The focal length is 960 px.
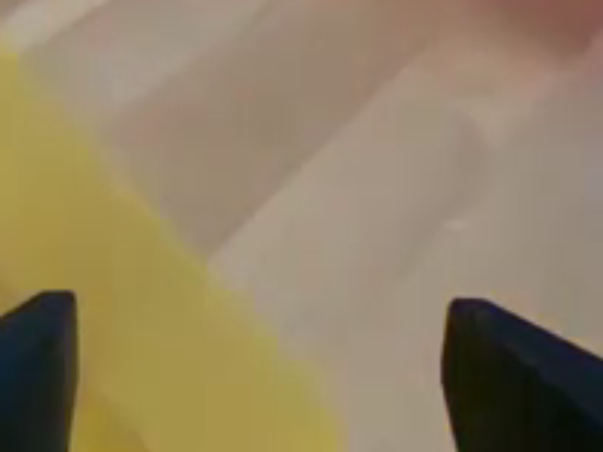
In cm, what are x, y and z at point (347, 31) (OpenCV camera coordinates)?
(1.6, -7.0, 34.4)

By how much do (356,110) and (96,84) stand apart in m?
0.09

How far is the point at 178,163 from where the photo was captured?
28.6 cm

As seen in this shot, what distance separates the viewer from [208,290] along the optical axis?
0.20 metres

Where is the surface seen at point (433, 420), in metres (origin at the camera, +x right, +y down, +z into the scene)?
(0.038, 0.058, 0.297)

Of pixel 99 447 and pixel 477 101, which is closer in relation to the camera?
pixel 99 447

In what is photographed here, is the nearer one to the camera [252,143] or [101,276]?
[101,276]

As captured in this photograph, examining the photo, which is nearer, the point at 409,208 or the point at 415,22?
the point at 409,208

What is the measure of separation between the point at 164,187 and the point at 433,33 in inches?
5.46

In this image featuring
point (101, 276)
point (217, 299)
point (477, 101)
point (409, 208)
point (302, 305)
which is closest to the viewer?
point (217, 299)

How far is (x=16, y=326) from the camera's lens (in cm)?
9.3

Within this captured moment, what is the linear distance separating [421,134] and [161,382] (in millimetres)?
141

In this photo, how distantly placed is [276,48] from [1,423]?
0.857ft

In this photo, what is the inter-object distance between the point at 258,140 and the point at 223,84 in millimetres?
22

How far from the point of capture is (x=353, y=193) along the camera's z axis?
31.5 centimetres

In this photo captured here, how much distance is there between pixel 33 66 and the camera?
0.897 feet

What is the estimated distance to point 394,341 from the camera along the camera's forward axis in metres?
0.30

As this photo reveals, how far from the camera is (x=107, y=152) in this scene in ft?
0.90

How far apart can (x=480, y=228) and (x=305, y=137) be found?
7.0 centimetres

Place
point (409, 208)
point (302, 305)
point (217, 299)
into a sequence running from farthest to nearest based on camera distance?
1. point (409, 208)
2. point (302, 305)
3. point (217, 299)

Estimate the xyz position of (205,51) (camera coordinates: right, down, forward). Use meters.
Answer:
(-0.032, -0.057, 0.308)

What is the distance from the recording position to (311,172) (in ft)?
1.02

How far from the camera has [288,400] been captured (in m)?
0.21
